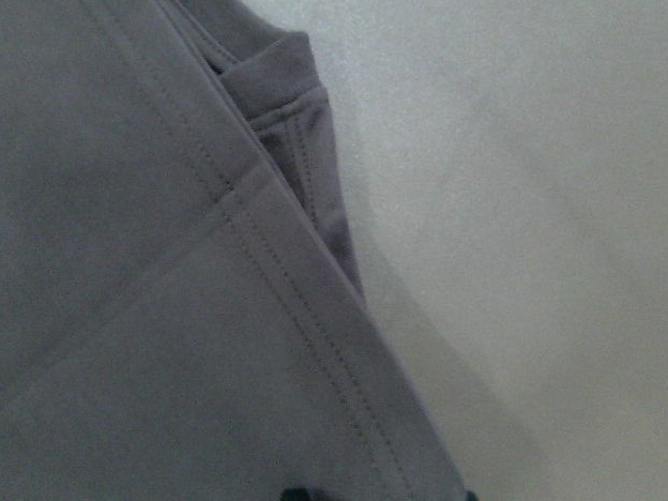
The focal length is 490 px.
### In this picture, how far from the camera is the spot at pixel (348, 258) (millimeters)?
Its depth is about 151 mm.

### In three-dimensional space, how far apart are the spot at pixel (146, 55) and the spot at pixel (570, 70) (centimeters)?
I get 13.3 cm.

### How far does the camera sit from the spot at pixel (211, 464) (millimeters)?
About 146 mm.

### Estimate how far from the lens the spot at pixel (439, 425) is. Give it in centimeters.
Depth: 14.8 cm.

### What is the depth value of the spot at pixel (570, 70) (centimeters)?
The camera is 15.2 cm from the spot at pixel (570, 70).

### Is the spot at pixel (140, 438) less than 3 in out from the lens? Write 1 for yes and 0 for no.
0

